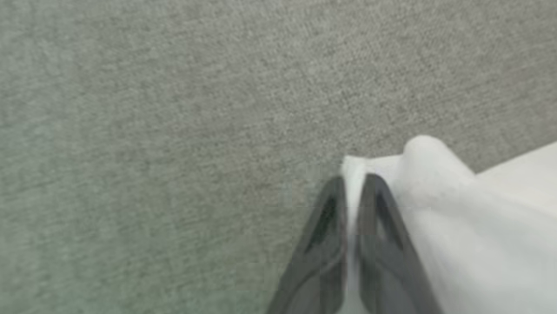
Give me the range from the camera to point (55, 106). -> 11.0 cm
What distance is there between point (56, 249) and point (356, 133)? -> 7.2 cm
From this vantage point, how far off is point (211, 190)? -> 10.1 cm
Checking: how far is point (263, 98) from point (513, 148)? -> 6.4 cm
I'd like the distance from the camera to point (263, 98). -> 10.7 cm
